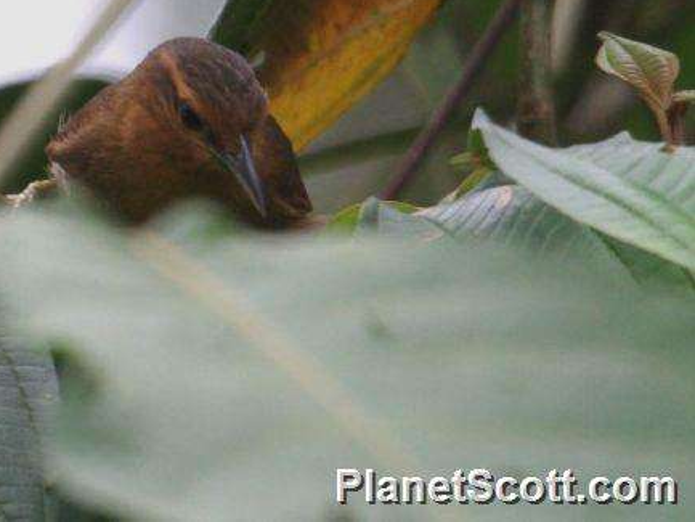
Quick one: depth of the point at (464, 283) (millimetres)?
284 millimetres from the camera.

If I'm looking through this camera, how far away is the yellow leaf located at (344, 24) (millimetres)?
The yellow leaf located at (344, 24) sits about 459 millimetres away.

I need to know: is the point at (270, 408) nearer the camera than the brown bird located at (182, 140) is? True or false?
true

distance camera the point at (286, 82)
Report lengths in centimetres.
It's about 47.0 centimetres away.

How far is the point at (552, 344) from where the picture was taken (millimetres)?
The point at (552, 344) sits about 279 millimetres away.

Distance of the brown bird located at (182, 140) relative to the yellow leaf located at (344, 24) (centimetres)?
About 9.7 centimetres.

